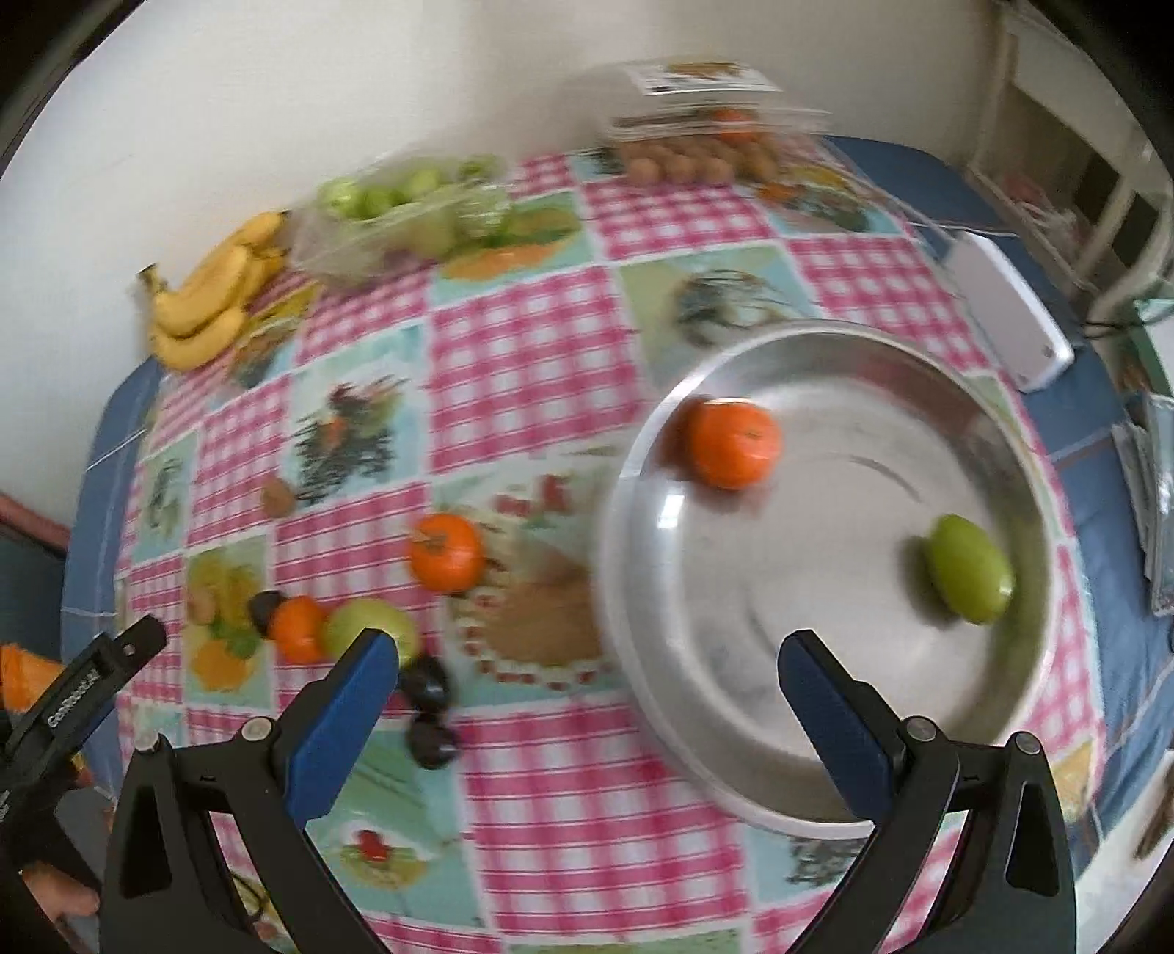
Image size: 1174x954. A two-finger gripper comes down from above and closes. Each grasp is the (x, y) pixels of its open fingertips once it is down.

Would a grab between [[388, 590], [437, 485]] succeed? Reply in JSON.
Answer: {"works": false, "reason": "slips"}

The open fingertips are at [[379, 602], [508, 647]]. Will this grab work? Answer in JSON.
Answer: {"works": false, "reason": "misses"}

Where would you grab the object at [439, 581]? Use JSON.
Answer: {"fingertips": [[430, 616], [484, 505]]}

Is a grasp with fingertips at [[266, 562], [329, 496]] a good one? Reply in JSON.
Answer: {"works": false, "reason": "misses"}

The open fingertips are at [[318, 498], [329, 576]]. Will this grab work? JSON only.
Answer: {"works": false, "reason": "misses"}

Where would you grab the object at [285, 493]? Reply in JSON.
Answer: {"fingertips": [[271, 536], [299, 469]]}

